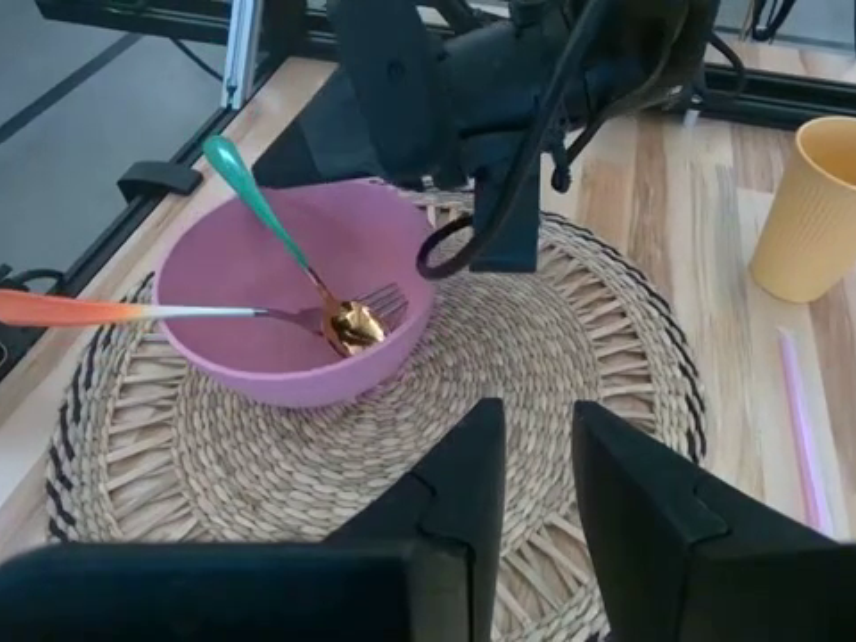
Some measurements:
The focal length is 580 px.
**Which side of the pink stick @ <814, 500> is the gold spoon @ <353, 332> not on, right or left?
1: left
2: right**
2: right

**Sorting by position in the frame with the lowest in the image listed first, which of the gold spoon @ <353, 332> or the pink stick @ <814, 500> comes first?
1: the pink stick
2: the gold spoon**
1: the pink stick

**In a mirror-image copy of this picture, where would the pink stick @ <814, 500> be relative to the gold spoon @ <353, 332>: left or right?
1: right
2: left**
2: left

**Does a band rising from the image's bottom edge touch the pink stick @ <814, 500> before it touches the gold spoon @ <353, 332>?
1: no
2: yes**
2: yes

